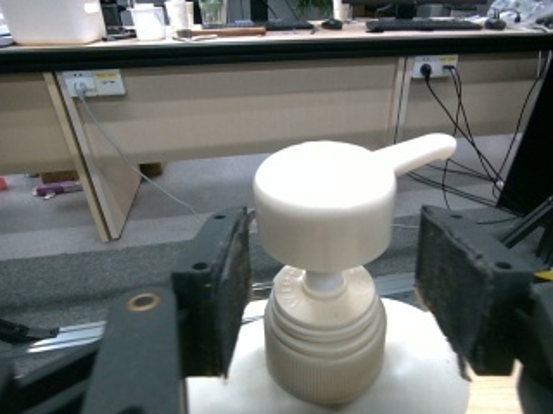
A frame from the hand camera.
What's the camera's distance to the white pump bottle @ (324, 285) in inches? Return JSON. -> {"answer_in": 3.7}
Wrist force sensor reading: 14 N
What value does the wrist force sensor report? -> 14 N
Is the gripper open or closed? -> Open
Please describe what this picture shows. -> A white pump bottle stands between two dark gripper fingers, with office desks, cables and electrical sockets in the background.
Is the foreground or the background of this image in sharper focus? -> The foreground
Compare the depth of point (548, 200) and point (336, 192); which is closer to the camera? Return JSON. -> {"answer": "point (336, 192)"}
